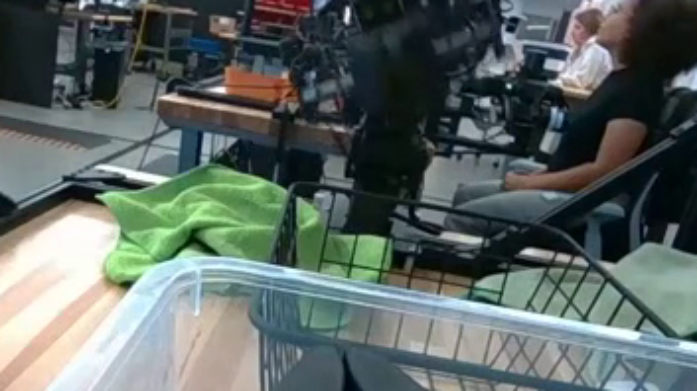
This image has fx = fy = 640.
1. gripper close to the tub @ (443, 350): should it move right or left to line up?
right
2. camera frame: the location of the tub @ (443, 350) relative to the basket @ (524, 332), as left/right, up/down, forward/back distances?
3.1cm left; 0.8cm down; 0.5cm forward
